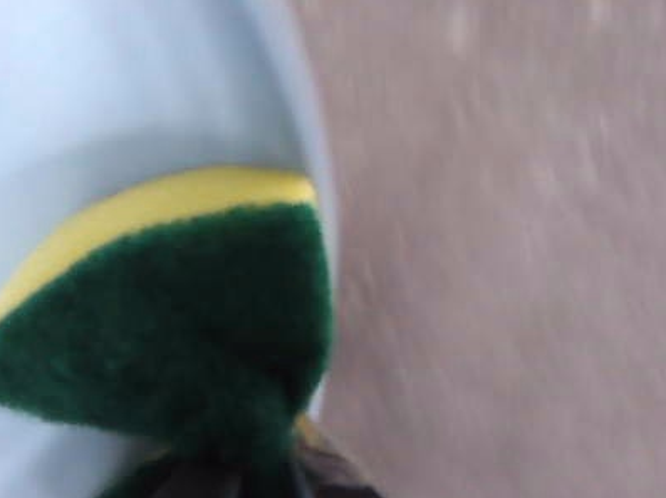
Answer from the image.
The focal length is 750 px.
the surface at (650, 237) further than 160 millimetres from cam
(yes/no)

Yes

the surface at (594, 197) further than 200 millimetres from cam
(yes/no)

Yes

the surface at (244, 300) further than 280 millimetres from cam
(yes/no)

No

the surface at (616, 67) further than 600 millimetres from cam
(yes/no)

No

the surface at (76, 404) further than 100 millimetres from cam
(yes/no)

Yes

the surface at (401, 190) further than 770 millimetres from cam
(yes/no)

No

